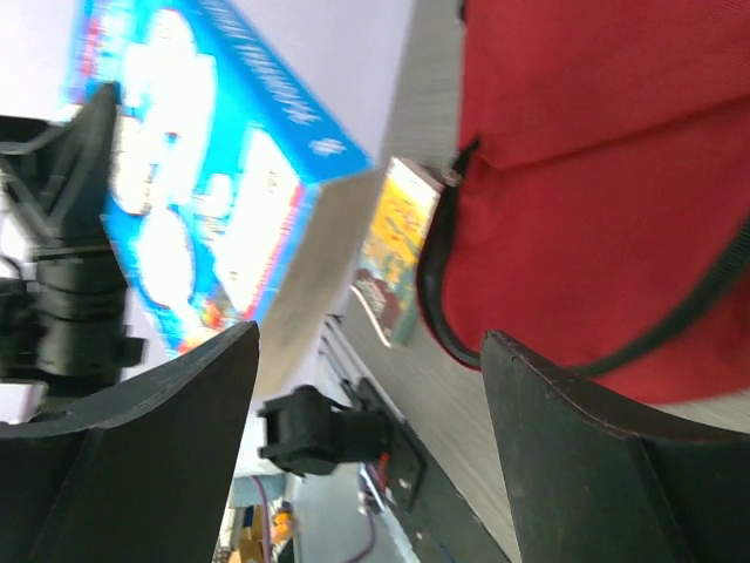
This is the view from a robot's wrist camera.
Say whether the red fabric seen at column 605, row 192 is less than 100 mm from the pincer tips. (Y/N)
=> N.
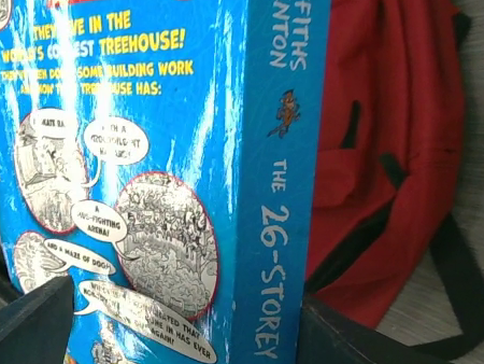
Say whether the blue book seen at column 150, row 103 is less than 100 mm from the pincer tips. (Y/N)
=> Y.
